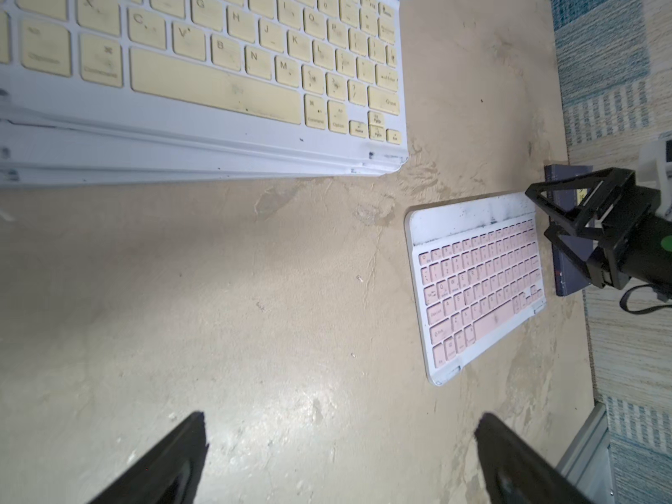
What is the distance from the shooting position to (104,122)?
0.122 metres

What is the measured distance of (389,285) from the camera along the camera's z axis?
224mm

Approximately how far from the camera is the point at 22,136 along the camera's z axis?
11.2 centimetres

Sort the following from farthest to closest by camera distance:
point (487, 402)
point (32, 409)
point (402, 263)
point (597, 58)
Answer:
point (597, 58)
point (487, 402)
point (402, 263)
point (32, 409)

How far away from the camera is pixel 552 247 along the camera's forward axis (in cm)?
39.1

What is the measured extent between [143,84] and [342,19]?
129 mm

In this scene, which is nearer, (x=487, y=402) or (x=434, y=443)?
(x=434, y=443)

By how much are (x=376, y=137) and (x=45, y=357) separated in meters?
0.206

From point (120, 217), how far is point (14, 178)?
0.036 m

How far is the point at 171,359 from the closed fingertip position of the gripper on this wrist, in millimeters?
101

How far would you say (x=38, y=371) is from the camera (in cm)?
12.4

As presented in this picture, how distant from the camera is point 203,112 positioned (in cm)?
14.0

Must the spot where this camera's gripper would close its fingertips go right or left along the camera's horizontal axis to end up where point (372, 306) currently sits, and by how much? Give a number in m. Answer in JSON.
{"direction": "right", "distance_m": 0.024}

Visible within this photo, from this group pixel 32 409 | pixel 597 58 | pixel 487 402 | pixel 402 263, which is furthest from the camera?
pixel 597 58

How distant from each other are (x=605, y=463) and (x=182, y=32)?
78.0 centimetres

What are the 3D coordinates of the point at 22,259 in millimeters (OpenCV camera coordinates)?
(-128, 3, 120)

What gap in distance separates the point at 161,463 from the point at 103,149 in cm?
12.2

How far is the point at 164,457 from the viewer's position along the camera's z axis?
73 mm

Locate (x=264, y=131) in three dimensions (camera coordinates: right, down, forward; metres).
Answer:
(-0.039, -0.063, 0.157)

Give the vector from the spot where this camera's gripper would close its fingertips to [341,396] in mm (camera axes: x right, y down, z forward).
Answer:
(0, 48, 106)

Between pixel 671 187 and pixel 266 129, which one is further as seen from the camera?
pixel 671 187

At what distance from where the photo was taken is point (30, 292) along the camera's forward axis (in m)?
0.121

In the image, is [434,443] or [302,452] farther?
[434,443]

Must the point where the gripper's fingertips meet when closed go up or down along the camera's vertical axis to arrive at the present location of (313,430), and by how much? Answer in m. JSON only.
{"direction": "down", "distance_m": 0.064}

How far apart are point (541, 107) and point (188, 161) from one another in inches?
18.13

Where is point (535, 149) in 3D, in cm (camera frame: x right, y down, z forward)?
(27.4, -13.2, 37.0)

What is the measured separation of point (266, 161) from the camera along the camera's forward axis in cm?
16.7
